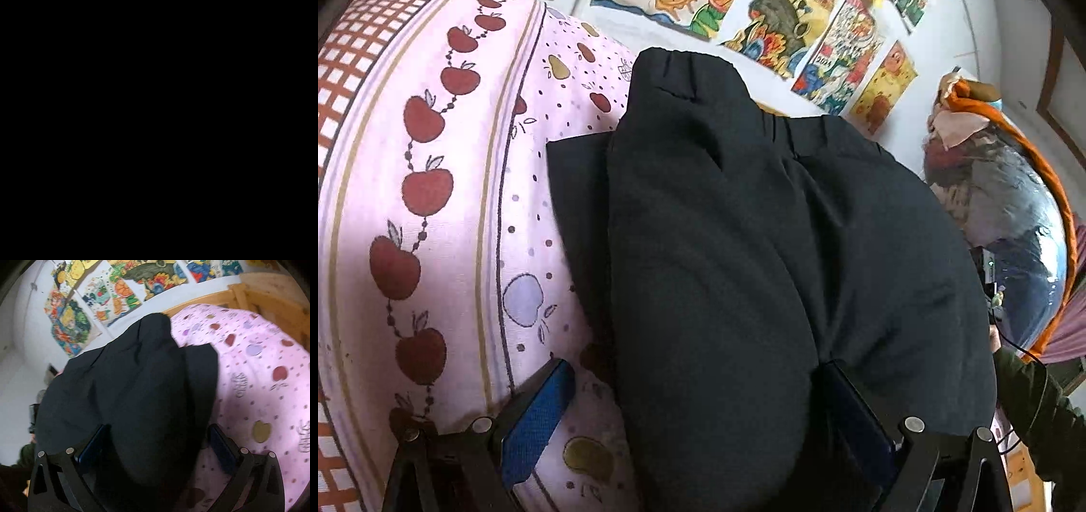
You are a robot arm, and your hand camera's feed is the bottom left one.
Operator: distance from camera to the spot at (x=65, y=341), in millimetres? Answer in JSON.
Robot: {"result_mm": 709}
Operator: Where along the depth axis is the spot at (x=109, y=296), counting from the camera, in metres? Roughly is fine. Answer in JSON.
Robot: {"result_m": 0.44}
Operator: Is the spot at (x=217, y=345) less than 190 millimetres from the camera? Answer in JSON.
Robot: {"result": true}
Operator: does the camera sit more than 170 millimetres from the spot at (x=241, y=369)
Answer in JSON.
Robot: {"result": false}
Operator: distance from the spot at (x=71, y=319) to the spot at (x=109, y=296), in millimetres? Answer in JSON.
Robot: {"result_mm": 346}
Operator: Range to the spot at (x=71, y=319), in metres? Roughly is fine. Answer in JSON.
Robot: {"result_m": 0.55}
